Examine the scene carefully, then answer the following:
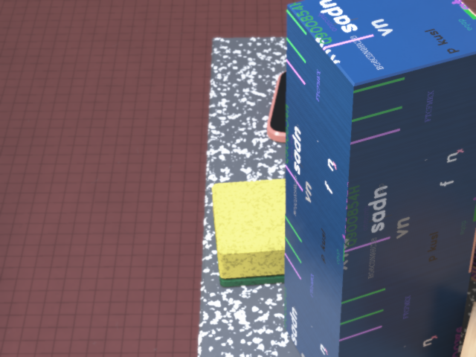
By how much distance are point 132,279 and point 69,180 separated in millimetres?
235

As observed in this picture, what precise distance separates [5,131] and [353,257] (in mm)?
1368

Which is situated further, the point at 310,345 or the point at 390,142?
the point at 310,345

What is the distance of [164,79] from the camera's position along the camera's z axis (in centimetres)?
191.5

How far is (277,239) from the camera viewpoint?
65.1cm

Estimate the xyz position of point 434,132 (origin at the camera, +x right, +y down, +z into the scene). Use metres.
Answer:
(0.084, -0.020, 0.491)

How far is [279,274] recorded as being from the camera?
2.167 ft

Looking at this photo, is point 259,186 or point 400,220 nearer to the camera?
point 400,220

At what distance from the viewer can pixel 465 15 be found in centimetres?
49.1

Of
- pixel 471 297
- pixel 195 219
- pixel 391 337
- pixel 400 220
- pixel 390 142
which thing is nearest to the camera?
pixel 390 142

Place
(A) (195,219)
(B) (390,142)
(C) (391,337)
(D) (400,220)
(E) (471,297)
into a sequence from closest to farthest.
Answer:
(B) (390,142), (D) (400,220), (C) (391,337), (E) (471,297), (A) (195,219)

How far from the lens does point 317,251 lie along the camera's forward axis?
551 millimetres

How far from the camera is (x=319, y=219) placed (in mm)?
537

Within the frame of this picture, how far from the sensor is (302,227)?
564 mm

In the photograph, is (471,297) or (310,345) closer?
(310,345)

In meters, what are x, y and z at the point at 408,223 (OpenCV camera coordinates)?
(0.078, 0.020, 0.522)

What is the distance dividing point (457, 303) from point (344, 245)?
0.09 m

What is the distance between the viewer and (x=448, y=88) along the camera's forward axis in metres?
0.48

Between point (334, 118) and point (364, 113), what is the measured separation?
0.02 metres

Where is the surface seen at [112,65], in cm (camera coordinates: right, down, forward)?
(-21.3, -19.1, 194.8)

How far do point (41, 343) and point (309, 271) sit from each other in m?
0.97

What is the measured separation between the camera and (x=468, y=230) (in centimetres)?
54.2

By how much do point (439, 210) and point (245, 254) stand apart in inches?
6.07
